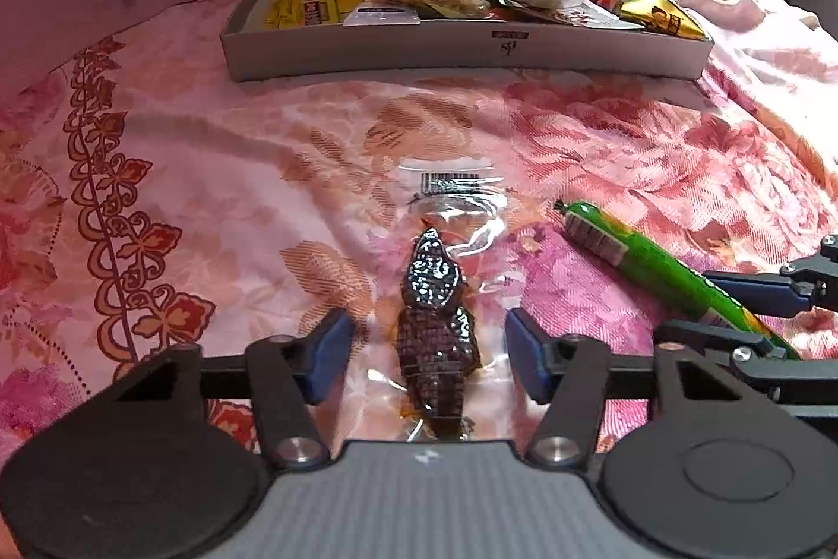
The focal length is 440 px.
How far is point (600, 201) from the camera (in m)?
0.204
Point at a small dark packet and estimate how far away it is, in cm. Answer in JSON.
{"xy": [436, 347], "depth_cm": 13.3}
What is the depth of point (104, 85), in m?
0.241
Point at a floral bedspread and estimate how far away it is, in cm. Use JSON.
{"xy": [146, 202], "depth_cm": 18.3}
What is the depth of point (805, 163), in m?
0.245
